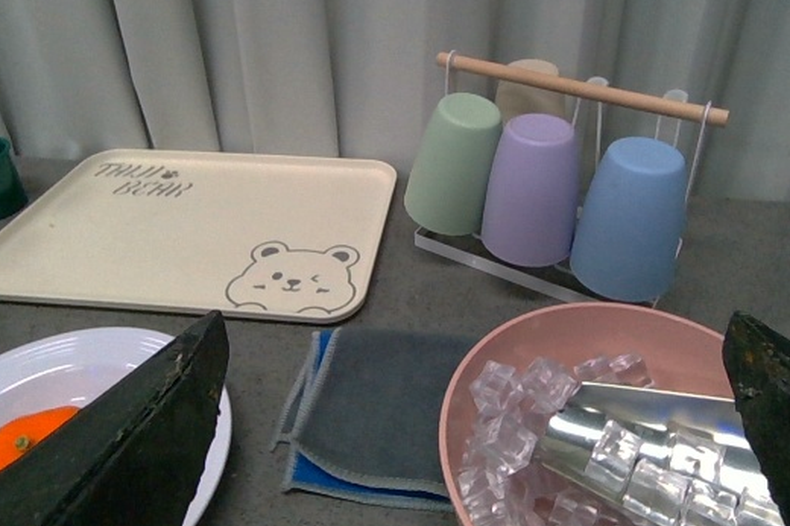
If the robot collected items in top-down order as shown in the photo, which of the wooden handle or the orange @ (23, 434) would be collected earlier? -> the wooden handle
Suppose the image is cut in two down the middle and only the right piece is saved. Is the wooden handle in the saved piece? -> yes
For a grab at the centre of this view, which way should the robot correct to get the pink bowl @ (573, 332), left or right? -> right
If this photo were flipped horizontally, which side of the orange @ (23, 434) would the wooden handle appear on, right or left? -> left
